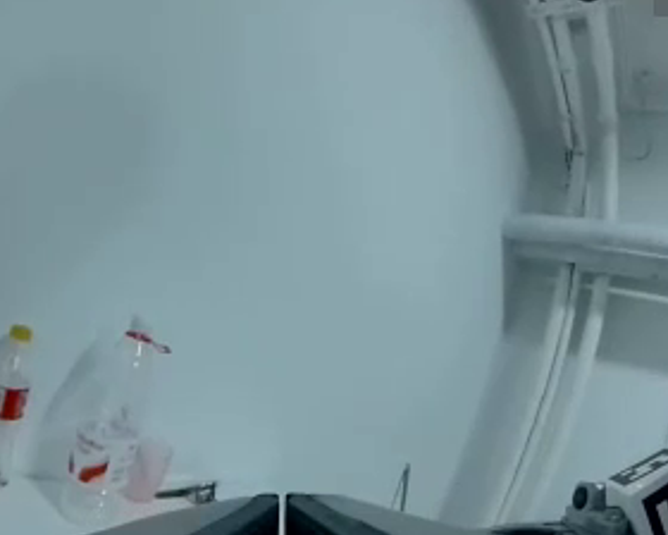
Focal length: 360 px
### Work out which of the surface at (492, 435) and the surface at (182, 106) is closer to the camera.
The surface at (182, 106)

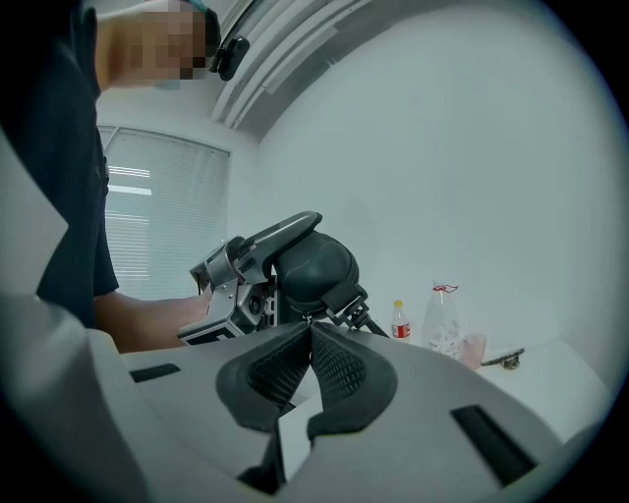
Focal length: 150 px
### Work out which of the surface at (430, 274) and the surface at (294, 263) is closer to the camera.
The surface at (294, 263)

